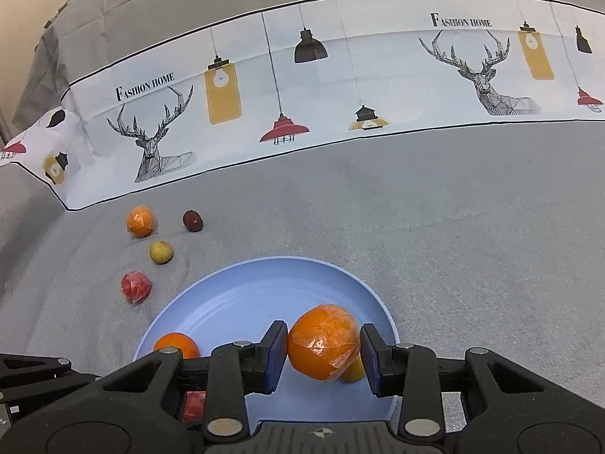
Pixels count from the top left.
To swap the places of the orange fruit at x=323, y=340 and the yellow ball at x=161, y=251, which way in the image must the yellow ball move, left or right?
=> right
Counting items across the picture from one side, which side, left or right, should you count from for the yellow ball to be counted before the orange fruit at x=323, y=340?
=> left
A rope from the camera is just long enough to reach the orange fruit at x=323, y=340. Would it reach the yellow ball too?
=> no
Would a camera move just long enough to touch the yellow ball be too short to touch the orange fruit at x=323, y=340?
=> no
